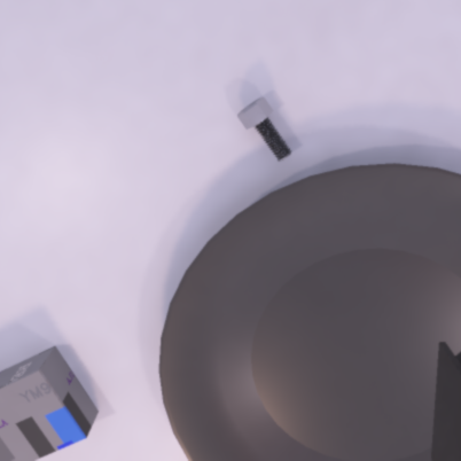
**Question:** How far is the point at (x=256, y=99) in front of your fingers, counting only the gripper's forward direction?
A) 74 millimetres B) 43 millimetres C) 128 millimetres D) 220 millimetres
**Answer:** D

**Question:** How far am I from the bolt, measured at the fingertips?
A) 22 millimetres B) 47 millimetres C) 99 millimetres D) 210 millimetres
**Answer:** D

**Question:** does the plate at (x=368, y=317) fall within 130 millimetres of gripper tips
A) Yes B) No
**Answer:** B

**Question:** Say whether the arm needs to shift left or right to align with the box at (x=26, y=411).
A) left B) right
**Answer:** A

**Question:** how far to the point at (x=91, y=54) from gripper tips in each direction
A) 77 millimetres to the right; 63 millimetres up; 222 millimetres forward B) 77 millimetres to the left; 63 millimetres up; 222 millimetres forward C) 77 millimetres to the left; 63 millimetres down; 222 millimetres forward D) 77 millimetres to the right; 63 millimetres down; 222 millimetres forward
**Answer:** B

